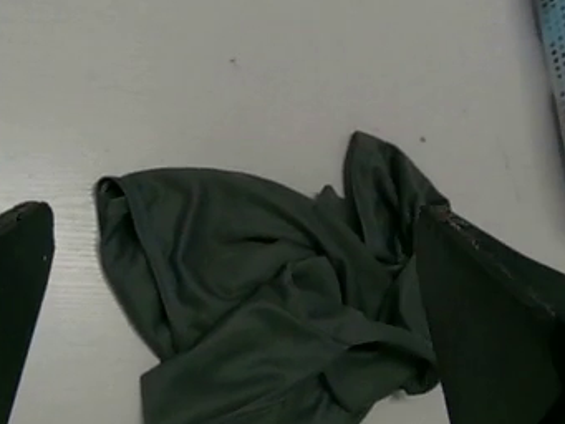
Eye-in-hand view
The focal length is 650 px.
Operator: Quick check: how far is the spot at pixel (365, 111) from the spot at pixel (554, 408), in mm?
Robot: Approximately 542 mm
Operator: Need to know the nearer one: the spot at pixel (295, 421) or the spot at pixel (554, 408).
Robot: The spot at pixel (554, 408)
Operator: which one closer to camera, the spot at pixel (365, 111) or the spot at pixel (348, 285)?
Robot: The spot at pixel (348, 285)
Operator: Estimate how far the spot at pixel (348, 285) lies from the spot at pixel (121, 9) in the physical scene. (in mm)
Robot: Approximately 286 mm
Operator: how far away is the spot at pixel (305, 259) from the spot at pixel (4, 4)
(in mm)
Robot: Approximately 297 mm
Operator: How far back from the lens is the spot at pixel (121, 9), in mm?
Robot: Approximately 509 mm
